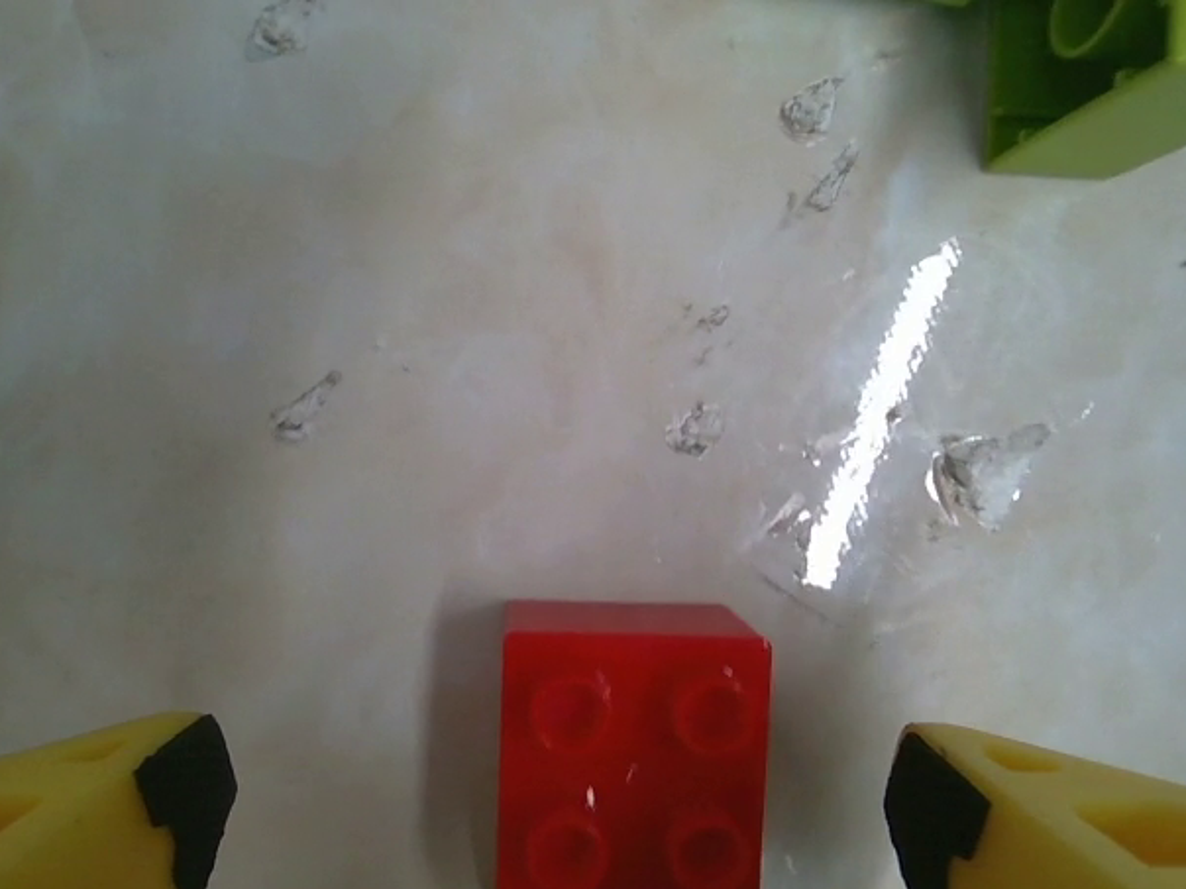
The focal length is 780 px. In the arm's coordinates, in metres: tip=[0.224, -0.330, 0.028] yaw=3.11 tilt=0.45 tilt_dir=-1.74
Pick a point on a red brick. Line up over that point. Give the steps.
Red brick: pixel (633, 776)
Going straight down, the gripper lands at: (557, 759)
Error right in the picture ≈ 0.008 m
Error up in the picture ≈ 0.000 m
Picture right, in the arm's axes = (cos(yaw), sin(yaw)) = (cos(3.11), sin(3.11)) = (-1.000, 0.032)
Picture up, in the arm's axes = (-sin(yaw), cos(yaw)) = (-0.032, -1.000)
Move = error right × picture right + error up × picture up = 0.008 × (-1.000, 0.032) + 0.000 × (-0.032, -1.000) = (-0.008, 0.000) m
Goal = tip + move = (0.224, -0.330) + (-0.008, 0.000) = (0.216, -0.330) m
Length of the move = √((-0.008)² + 0.000²) = 0.008 m
Lined up already (within 0.02 m)? 0.008 < 0.02, so yes
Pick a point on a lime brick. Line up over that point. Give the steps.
Lime brick: pixel (1084, 79)
Going straight down, the gripper lands at: (557, 759)
Error right in the picture ≈ 0.066 m
Error up in the picture ≈ 0.086 m
Picture right, in the arm's axes = (cos(yaw), sin(yaw)) = (cos(3.11), sin(3.11)) = (-1.000, 0.032)
Picture up, in the arm's axes = (-sin(yaw), cos(yaw)) = (-0.032, -1.000)
Move = error right × picture right + error up × picture up = 0.066 × (-1.000, 0.032) + 0.086 × (-0.032, -1.000) = (-0.069, -0.084) m
Goal = tip + move = (0.224, -0.330) + (-0.069, -0.084) = (0.155, -0.414) m
Length of the move = √((-0.069)² + (-0.084)²) = 0.109 m
Lined up already (within 0.02 m)? 0.109 ≥ 0.02, so no
